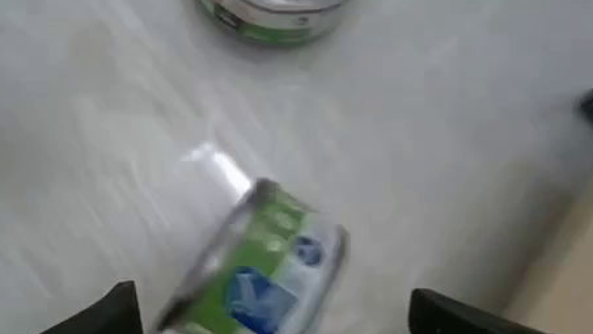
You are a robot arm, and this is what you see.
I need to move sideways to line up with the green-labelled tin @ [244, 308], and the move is 1.0 cm to the left.
